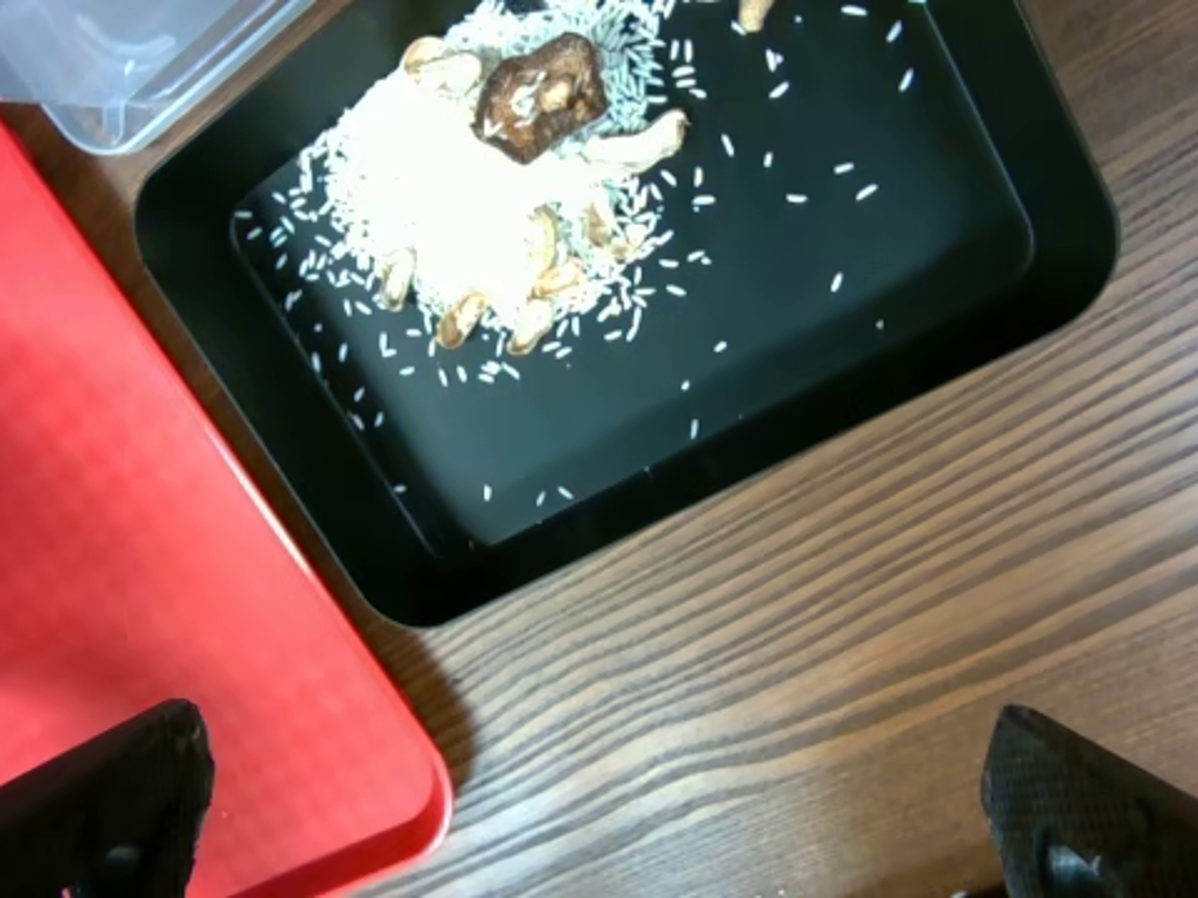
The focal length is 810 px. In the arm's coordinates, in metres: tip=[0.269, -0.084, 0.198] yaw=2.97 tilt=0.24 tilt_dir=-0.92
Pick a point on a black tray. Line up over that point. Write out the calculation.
Black tray: at (972, 253)
Going straight down, the gripper lands at: (699, 395)
Offset right in the image ≈ 0.086 m
Offset up in the image ≈ 0.050 m
Image right, in the arm's axes = (cos(yaw), sin(yaw)) = (cos(2.97), sin(2.97)) = (-0.985, 0.171)
Image up, in the arm's axes = (-sin(yaw), cos(yaw)) = (-0.171, -0.985)
Move = offset right · image right + offset up · image up = 0.086 · (-0.985, 0.171) + 0.050 · (-0.171, -0.985) = (-0.093, -0.035) m
Goal = tip + move = (0.269, -0.084) + (-0.093, -0.035) = (0.176, -0.119) m
Length of the move = √((-0.093)² + (-0.035)²) = 0.099 m
Lined up before moving (within 0.02 m)? 0.099 ≥ 0.02, so no
